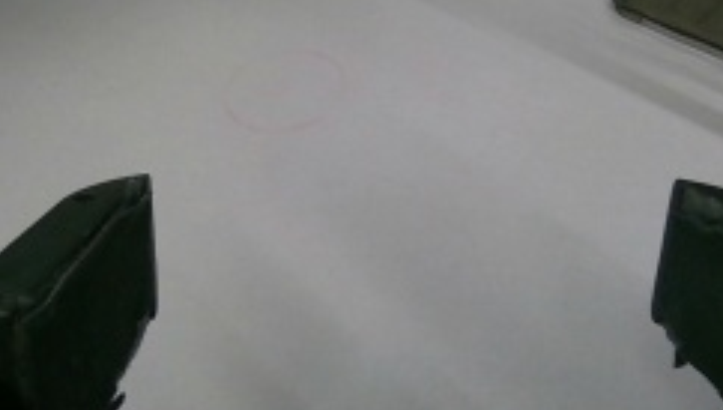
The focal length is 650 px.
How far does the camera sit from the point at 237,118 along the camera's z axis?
20.0 cm

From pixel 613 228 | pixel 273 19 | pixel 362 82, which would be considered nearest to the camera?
pixel 613 228

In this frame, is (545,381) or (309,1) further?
(309,1)

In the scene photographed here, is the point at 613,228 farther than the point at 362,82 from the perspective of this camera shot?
No

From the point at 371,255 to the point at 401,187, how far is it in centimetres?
2.3

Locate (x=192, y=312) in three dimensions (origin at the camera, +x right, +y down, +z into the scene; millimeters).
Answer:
(-41, 26, 159)

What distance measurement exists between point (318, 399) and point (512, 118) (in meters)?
0.098

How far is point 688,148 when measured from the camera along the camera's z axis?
7.00 inches

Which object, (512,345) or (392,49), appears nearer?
(512,345)

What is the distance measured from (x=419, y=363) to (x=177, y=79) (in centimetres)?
12.7

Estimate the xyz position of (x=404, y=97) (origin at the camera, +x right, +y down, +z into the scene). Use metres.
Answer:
(0.013, -0.033, 0.199)

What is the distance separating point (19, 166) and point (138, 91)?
0.044 metres

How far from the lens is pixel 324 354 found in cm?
15.0

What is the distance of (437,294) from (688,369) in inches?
2.17

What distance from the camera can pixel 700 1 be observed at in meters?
0.195

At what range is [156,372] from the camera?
0.150 metres

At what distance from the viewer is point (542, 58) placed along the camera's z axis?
0.674 ft

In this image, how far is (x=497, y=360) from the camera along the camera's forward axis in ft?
0.478

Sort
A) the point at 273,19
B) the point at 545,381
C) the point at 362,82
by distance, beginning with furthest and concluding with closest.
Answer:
the point at 273,19 > the point at 362,82 > the point at 545,381

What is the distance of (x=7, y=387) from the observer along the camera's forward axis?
6.0cm

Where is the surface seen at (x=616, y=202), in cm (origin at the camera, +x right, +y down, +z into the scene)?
(6.5, -0.1, 16.9)

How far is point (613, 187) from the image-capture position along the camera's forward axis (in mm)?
172

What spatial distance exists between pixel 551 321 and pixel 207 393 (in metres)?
0.079
